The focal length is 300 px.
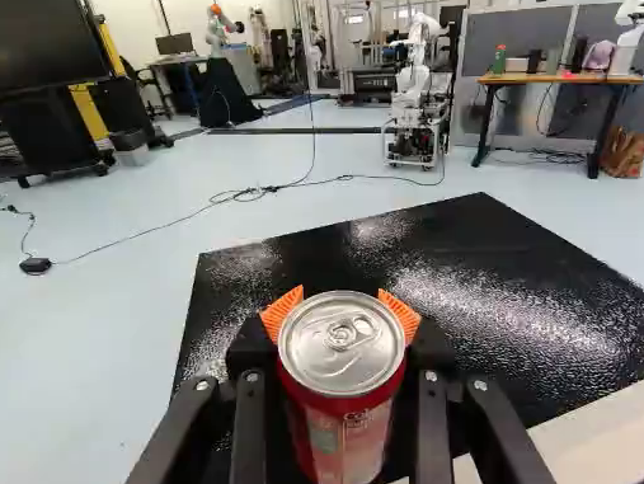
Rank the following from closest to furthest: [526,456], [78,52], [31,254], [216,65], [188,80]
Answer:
[526,456] < [31,254] < [78,52] < [216,65] < [188,80]

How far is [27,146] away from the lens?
132.89 inches

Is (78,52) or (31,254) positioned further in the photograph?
(78,52)

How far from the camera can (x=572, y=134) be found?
8.854ft

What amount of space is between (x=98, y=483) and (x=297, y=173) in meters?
2.593

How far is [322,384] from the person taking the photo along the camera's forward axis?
4.88 inches

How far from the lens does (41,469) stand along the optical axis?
3.146ft

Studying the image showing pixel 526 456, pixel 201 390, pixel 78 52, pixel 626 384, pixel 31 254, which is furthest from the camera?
pixel 78 52

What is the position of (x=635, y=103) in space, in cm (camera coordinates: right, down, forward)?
(266.4, -118.1, 236.0)

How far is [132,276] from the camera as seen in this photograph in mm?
1837

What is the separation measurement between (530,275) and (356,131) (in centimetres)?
420.4

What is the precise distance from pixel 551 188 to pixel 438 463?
2.789 metres

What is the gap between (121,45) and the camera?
5591mm

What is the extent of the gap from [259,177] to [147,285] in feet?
5.334

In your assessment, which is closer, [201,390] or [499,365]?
[201,390]

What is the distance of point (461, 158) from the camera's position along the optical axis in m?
2.966

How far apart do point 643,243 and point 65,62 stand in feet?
15.079

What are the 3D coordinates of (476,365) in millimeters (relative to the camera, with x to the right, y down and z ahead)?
(134, 107, 251)

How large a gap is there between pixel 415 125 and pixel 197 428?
295.4 centimetres

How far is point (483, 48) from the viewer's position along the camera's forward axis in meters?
2.707

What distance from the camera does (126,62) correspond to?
543.9 cm

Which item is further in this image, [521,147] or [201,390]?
[521,147]

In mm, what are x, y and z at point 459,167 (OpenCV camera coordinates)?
(1296, -701, 2796)
